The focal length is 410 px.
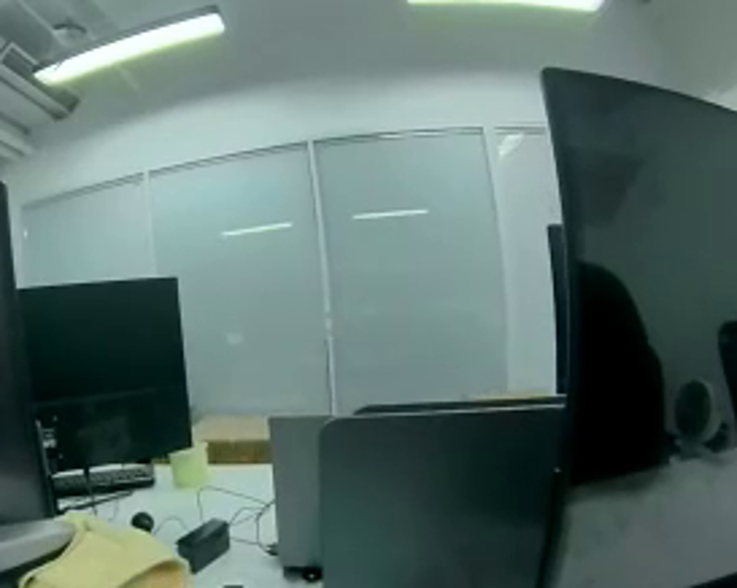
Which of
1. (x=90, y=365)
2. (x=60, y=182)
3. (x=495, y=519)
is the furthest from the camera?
(x=60, y=182)

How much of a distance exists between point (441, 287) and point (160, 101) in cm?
241.2

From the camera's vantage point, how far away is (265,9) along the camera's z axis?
2.839 meters

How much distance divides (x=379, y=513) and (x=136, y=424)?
57.5 cm

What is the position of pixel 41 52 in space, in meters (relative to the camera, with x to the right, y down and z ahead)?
(-2.338, -2.091, 2.416)

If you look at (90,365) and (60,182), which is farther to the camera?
(60,182)

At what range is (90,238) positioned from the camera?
260.8cm

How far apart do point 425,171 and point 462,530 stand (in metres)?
2.746

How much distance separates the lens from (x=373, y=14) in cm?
291.3

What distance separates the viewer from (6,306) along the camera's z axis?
0.212 meters

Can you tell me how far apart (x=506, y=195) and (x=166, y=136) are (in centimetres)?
240.0

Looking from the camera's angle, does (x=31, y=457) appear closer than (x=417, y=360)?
Yes

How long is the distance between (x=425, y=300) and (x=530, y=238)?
33.56 inches

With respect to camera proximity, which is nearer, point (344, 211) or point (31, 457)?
point (31, 457)

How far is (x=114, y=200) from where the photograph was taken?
2.649m

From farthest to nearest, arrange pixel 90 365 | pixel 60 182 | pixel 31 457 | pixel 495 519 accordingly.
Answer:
pixel 60 182 → pixel 90 365 → pixel 495 519 → pixel 31 457

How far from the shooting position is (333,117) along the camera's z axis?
111.77 inches

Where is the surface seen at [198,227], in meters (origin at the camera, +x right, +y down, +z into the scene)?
(-1.144, -0.496, 2.693)

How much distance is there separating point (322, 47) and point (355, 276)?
1681mm

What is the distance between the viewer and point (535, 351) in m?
2.857

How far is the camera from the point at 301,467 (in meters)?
0.473

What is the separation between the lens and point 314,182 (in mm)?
2791

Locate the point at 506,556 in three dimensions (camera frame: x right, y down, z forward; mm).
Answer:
(144, 234, 344)
